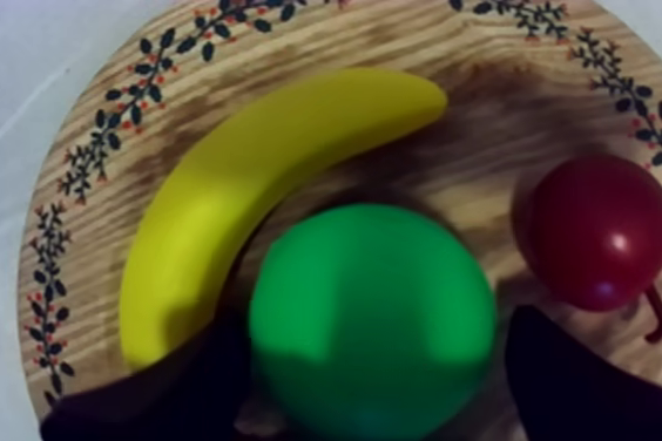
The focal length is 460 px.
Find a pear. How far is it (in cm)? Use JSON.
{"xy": [371, 298], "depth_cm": 10.1}
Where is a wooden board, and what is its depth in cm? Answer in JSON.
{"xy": [481, 130], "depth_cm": 15.1}
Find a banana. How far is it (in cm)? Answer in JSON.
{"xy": [247, 188], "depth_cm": 12.1}
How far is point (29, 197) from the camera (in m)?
0.153
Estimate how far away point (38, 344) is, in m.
0.140
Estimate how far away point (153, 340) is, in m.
0.116
